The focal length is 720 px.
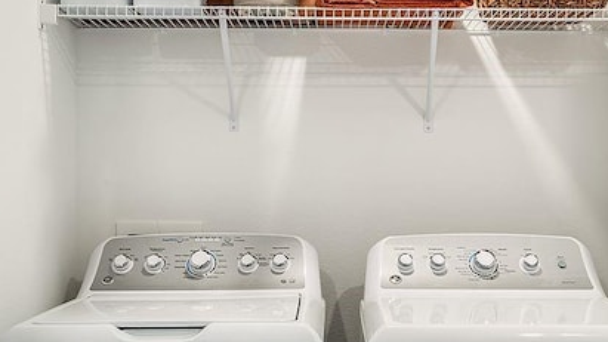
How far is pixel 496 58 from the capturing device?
6.76 ft

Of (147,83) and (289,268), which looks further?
(147,83)

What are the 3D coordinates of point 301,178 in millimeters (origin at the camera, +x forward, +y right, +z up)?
(2083, -7, -22)

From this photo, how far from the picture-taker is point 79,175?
2106 mm

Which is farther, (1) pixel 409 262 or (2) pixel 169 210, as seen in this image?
(2) pixel 169 210

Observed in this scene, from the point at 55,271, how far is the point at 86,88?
533 mm

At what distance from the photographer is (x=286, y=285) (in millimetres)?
1747

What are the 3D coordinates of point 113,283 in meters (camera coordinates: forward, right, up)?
(1.79, -0.46, -0.28)

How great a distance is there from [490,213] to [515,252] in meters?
0.28

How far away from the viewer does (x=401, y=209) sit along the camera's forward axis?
2070mm

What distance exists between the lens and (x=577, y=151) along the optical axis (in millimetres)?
2046

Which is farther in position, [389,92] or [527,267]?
[389,92]

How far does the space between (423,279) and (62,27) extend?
118 centimetres

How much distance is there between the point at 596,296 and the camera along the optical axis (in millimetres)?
1684

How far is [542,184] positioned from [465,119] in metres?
0.30

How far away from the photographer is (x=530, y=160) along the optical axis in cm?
205

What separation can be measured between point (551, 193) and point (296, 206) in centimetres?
74

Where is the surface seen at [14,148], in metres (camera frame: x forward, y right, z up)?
(1.70, -0.66, 0.05)

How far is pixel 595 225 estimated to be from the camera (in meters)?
2.03

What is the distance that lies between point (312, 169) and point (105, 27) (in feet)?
2.32

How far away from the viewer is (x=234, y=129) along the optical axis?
2.09 m
